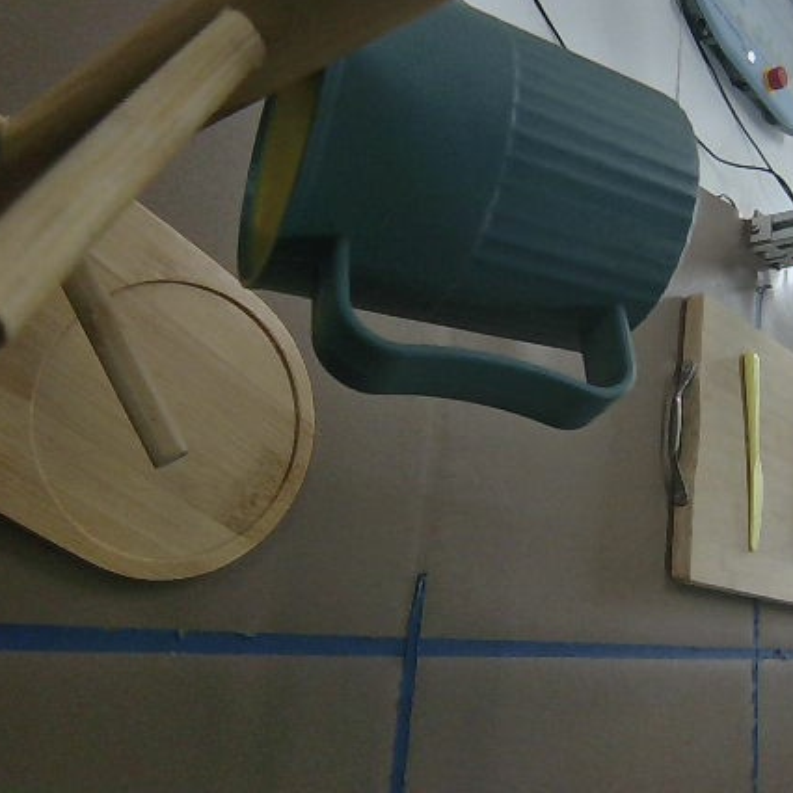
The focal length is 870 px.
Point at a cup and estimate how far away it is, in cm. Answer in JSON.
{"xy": [468, 177], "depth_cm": 19.0}
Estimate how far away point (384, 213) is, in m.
0.188
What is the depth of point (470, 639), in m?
0.500
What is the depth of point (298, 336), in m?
0.435
